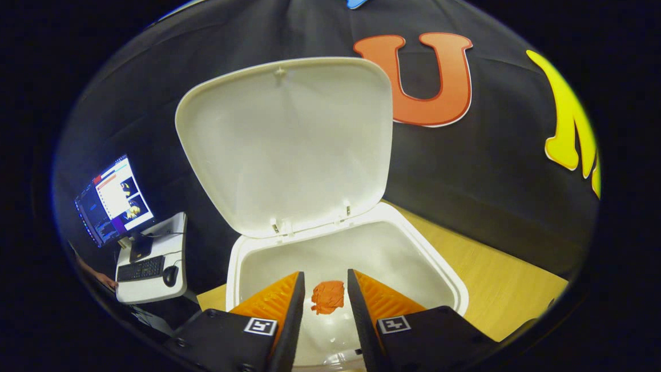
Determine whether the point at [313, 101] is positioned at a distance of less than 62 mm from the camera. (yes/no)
no

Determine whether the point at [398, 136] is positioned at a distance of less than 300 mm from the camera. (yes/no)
no

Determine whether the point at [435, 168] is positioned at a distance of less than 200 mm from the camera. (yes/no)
no

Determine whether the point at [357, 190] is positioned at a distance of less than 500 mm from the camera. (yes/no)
yes

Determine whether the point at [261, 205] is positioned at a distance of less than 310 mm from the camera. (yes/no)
yes

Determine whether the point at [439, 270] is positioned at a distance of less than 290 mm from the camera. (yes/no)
yes

